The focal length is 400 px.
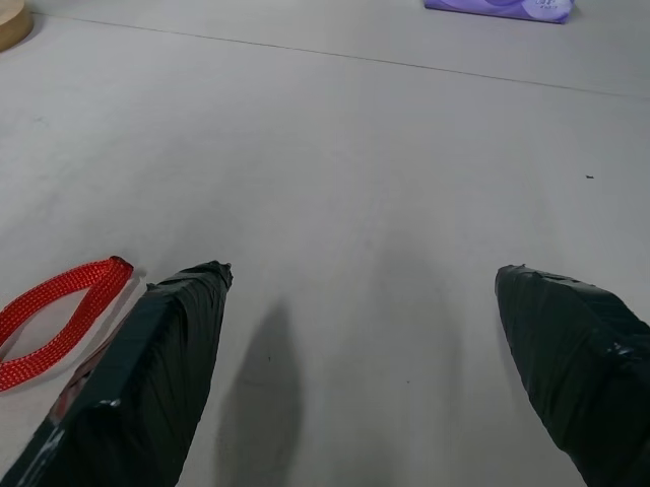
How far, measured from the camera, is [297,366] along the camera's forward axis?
11.5 centimetres

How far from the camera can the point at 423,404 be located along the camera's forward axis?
4.28 inches

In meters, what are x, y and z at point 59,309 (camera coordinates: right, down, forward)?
(-0.085, 0.022, 0.129)

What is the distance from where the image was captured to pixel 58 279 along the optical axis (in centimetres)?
13.4

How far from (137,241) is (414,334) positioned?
10.5cm

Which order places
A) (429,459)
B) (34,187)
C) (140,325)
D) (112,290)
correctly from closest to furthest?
(140,325) < (429,459) < (112,290) < (34,187)

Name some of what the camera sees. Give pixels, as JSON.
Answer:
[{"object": "cord", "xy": [56, 320]}]

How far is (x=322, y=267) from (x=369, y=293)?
0.062 feet

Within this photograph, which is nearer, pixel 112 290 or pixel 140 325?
pixel 140 325

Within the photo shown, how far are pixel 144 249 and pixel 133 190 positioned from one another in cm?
3.6

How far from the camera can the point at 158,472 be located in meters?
0.063

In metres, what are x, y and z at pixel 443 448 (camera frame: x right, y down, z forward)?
(0.031, 0.052, 0.101)

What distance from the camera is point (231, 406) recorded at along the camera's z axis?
106 mm

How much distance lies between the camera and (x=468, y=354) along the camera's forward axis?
119 millimetres

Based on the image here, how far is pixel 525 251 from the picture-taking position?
14.9 centimetres

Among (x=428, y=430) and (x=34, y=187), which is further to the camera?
(x=34, y=187)

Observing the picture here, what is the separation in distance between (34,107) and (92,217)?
0.102 m

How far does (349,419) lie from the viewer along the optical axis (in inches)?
4.16
